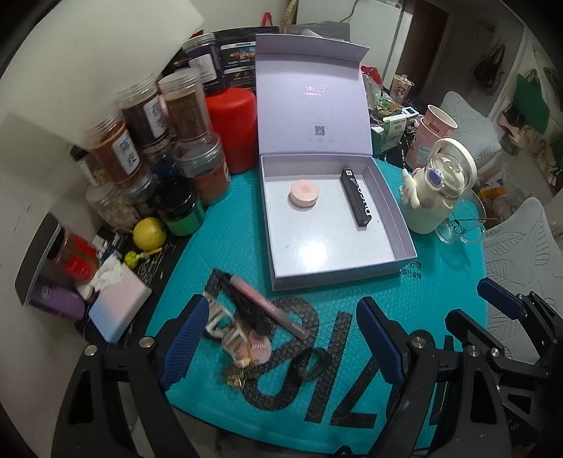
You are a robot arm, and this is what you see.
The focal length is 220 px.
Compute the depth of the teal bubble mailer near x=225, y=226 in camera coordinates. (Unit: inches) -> 14.0 inches
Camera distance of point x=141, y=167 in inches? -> 10.4 inches
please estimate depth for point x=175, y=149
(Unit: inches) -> 11.4 inches
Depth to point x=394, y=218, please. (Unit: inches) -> 13.3 inches
